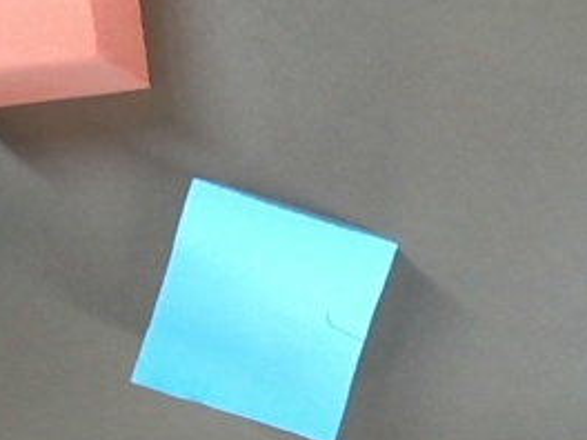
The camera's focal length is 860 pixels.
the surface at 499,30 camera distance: 11.6 inches
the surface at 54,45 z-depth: 9.7 inches
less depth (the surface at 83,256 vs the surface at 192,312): the surface at 192,312
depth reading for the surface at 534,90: 11.6 inches
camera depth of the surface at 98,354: 12.0 inches
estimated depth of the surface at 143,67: 11.7 inches
